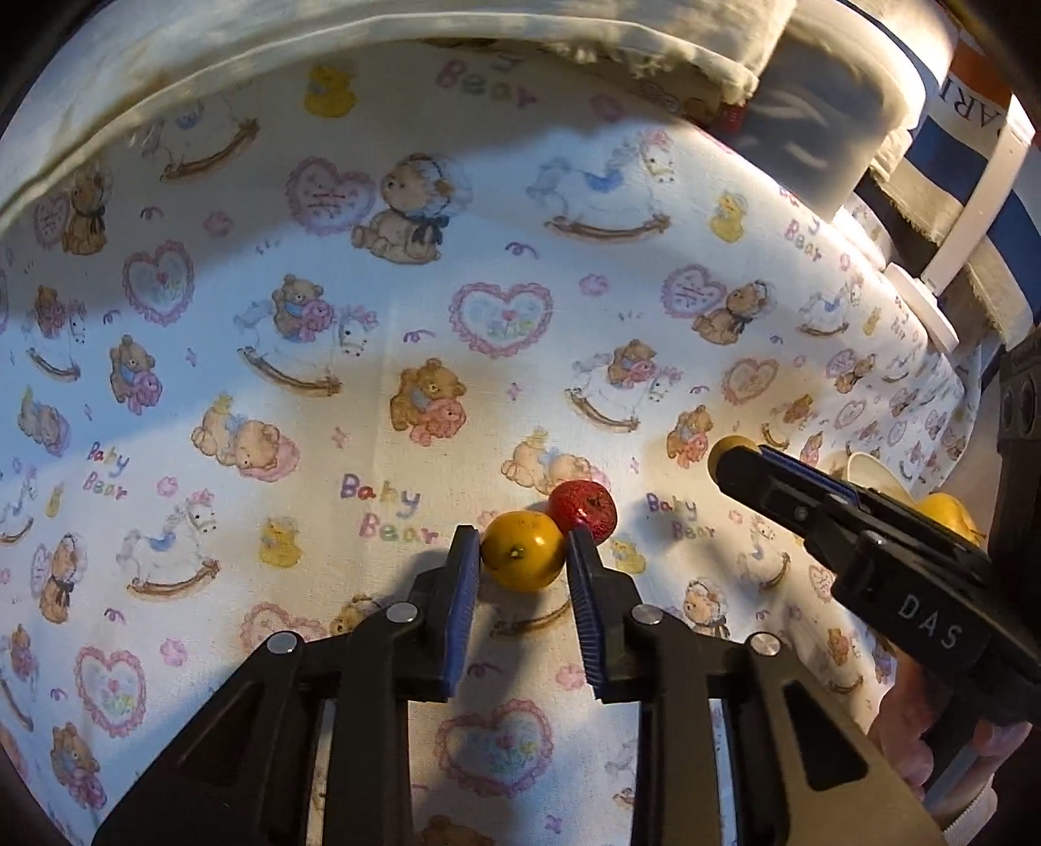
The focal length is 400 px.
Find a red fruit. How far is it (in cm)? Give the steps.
Location: (576, 504)
Opposite edges: (548, 497), (617, 520)
Size in the image = √((617 − 548)² + (520 − 497)²) = 73 px
Physical size ≈ 2.7 cm
Depth = focal length × physical size ÷ size in the image = 400 × 2.7 ÷ 73 = 14.8 cm
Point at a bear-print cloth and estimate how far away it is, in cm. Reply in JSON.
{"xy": [507, 300], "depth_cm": 13.2}
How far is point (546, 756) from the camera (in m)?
0.094
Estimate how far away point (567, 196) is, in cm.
10.4
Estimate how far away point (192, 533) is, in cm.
10.3
